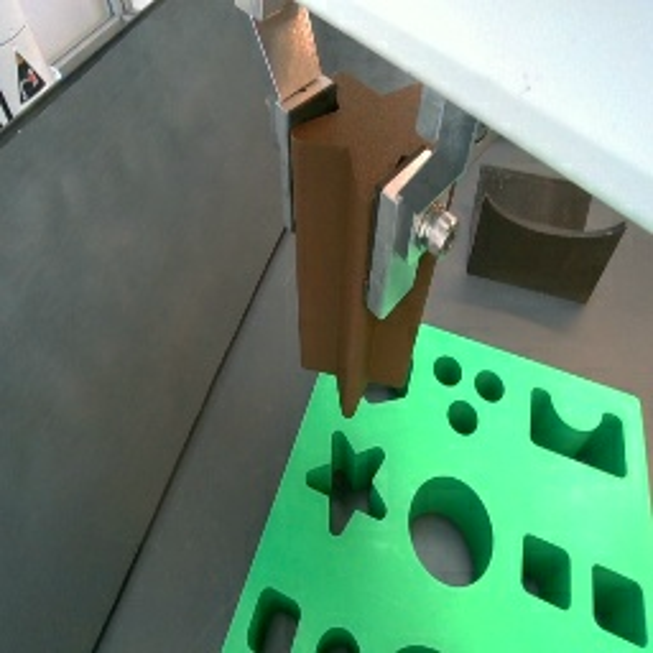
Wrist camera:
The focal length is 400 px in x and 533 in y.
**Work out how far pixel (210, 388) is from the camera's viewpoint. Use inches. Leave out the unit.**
14.6

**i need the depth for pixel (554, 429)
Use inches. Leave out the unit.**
11.6

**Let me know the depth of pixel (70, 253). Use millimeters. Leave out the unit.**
304

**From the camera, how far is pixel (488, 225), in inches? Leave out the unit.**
15.3

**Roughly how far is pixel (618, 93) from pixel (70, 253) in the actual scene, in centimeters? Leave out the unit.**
34.1

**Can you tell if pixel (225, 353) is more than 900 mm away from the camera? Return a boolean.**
false

